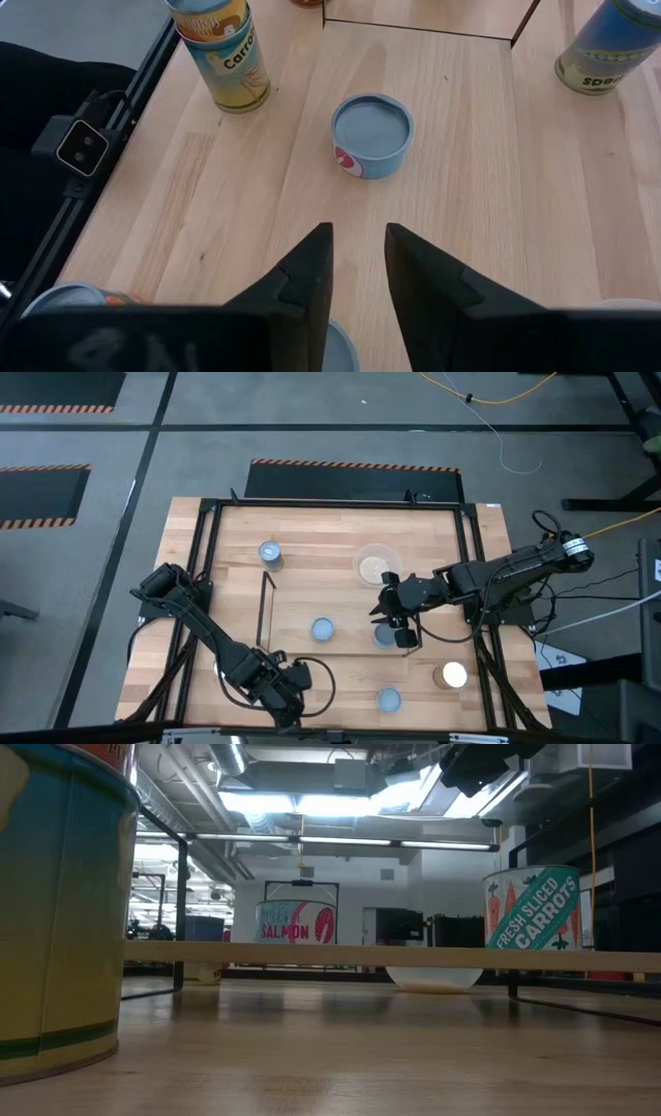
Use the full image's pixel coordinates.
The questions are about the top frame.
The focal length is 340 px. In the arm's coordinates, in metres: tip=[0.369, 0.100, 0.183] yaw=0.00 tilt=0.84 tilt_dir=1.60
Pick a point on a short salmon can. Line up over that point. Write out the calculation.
Short salmon can: pixel (373, 134)
Where the gripper would land: (352, 307)
Offset right in the picture ≈ 0.020 m
Offset up in the picture ≈ 0.128 m
Picture right, in the arm's axes = (cos(yaw), sin(yaw)) = (cos(0.00), sin(0.00)) = (1.000, 0.000)
Picture up, in the arm's axes = (-sin(yaw), cos(yaw)) = (0.000, 1.000)
Move = offset right × picture right + offset up × picture up = 0.020 × (1.000, 0.000) + 0.128 × (0.000, 1.000) = (0.020, 0.128) m
New position = tip + move = (0.369, 0.100) + (0.020, 0.128) = (0.389, 0.228) m
Distance to move = √(0.020² + 0.128²) = 0.130 m
Lined up before the move (within 0.02 m)? 0.130 ≥ 0.02, so no
